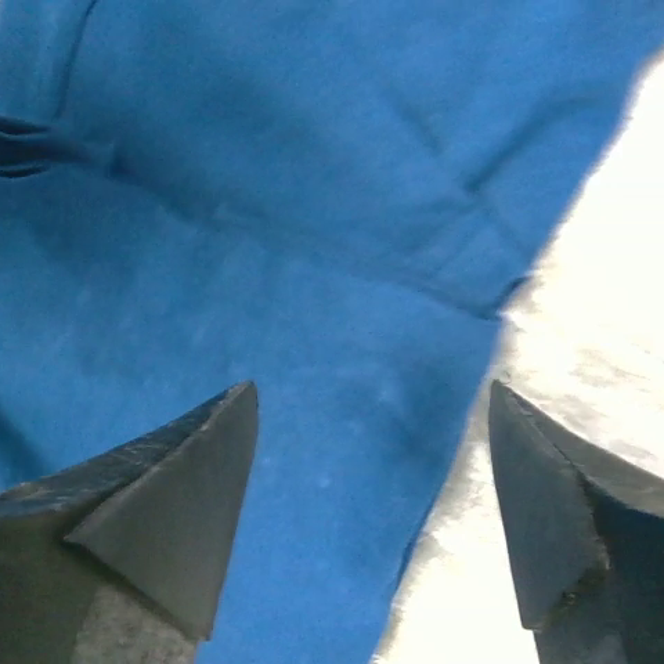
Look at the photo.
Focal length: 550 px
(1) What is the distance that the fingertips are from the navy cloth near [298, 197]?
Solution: around 9.6 centimeters
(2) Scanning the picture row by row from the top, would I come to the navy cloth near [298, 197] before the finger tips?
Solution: yes
